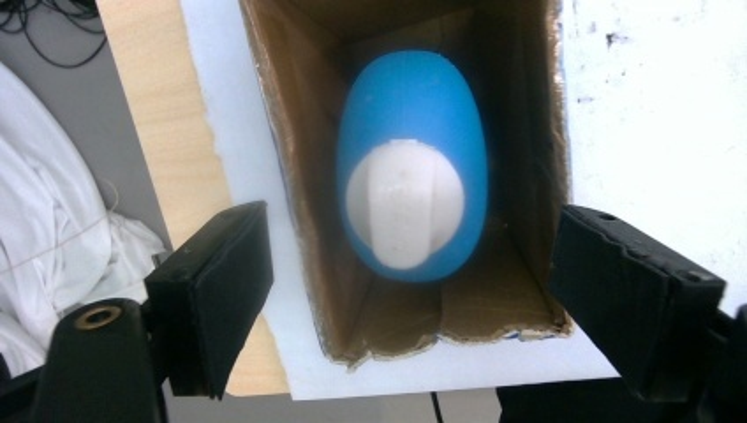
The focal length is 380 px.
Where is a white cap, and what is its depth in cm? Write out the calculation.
Location: (404, 212)
Edge pixels: (367, 155), (442, 246)
Span in the image = √((442 − 367)² + (246 − 155)²) = 118 px
Actual span ≈ 3.2 cm
Depth = focal length × actual span / span in the image = 380 × 3.2 / 118 = 10.3 cm
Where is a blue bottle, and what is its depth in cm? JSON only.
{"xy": [414, 124], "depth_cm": 11.5}
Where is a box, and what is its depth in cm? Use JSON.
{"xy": [291, 177], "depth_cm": 14.2}
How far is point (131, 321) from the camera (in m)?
0.06
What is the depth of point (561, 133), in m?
0.12
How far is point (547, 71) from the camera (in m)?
0.12
